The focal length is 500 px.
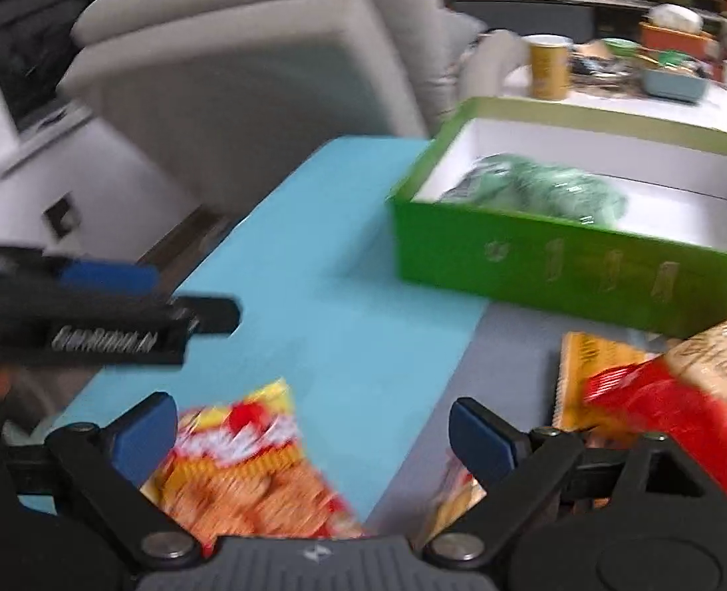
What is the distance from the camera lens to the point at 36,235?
0.951 m

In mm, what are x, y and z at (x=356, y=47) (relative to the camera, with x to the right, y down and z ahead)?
(-2, -256, 468)

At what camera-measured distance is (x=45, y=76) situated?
93.1 centimetres

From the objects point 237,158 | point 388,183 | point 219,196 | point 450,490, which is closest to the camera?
point 450,490

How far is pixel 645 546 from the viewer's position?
0.053 metres

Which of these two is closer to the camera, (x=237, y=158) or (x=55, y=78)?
(x=237, y=158)

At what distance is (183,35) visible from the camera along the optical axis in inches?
21.12

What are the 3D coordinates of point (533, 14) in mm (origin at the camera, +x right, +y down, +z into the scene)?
(818, -1278, 1931)

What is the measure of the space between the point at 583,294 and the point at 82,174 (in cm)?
114.6

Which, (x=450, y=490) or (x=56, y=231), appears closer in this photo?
(x=450, y=490)

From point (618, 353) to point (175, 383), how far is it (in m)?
0.275

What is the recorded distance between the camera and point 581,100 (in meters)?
0.831

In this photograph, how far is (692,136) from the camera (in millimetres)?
358

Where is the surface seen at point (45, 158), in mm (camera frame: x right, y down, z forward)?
(-721, -315, 931)

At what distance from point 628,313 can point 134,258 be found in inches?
49.46

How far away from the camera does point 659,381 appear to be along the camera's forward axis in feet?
0.647

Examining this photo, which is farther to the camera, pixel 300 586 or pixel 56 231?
pixel 56 231

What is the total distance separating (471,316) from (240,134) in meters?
0.504

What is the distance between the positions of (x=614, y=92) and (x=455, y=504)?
947mm

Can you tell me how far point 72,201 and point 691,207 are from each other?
120.0 centimetres

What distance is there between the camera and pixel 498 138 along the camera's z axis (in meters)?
0.455

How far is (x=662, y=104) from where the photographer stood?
0.791 m

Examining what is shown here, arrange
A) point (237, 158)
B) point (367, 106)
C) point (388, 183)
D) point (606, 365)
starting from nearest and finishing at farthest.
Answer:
point (606, 365) → point (388, 183) → point (367, 106) → point (237, 158)
